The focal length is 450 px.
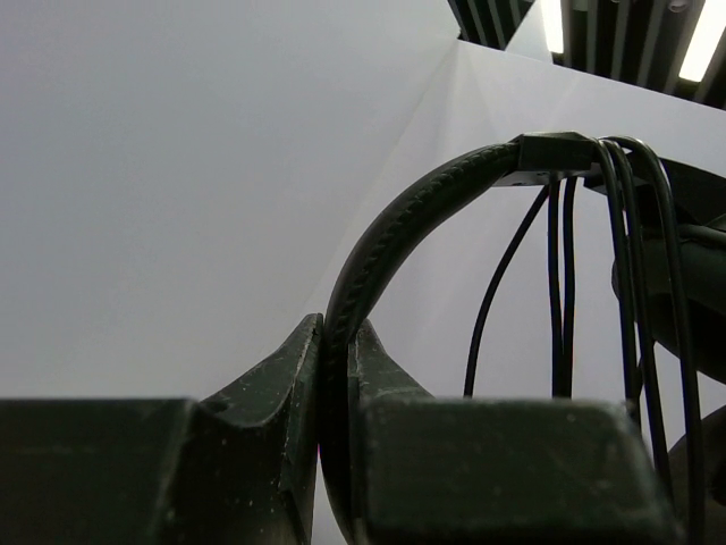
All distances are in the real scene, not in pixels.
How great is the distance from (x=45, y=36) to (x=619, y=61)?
2.87 metres

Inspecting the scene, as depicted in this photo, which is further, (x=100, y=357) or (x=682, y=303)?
(x=100, y=357)

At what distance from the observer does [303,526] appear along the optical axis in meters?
0.08

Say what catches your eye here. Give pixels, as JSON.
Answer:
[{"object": "thin black cable", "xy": [618, 274]}]

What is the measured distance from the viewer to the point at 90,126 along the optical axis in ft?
1.53

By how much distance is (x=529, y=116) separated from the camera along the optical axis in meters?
0.80

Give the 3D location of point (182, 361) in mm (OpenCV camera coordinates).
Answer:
(-280, 138, 722)

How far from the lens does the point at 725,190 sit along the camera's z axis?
14.3cm

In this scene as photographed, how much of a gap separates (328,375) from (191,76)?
1.735ft

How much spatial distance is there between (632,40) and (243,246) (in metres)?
2.54

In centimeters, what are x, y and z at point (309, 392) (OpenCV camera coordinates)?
(-0.9, 2.4, 9.1)

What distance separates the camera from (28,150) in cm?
43.4

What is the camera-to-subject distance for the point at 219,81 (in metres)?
0.56

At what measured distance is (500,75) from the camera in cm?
83.3

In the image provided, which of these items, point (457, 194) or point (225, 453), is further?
point (457, 194)

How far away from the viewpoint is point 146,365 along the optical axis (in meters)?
0.67

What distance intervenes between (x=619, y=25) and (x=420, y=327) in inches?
92.95

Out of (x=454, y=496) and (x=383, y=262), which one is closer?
(x=454, y=496)
